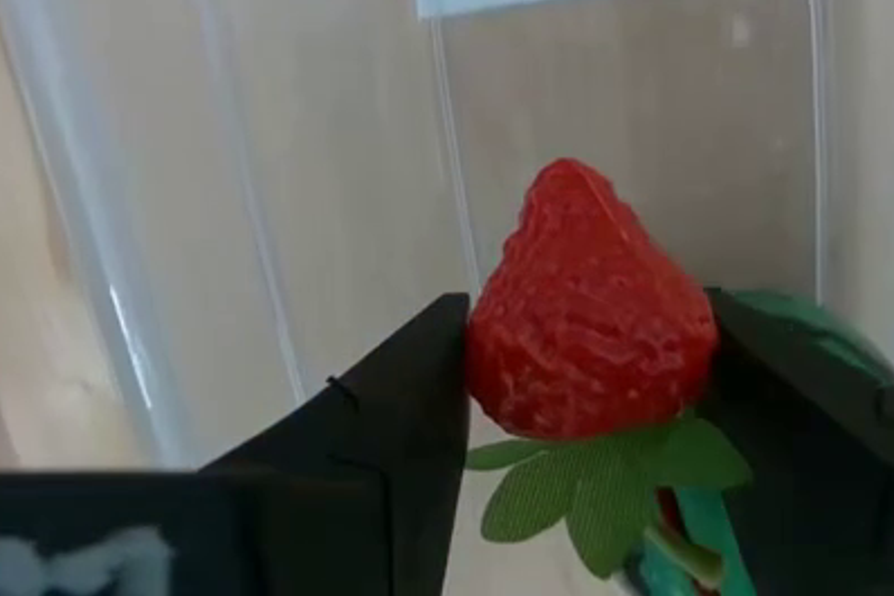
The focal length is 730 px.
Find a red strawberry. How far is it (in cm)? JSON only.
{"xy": [591, 338], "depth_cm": 8.6}
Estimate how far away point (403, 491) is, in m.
0.065
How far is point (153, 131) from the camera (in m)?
0.175
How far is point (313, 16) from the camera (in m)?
0.159
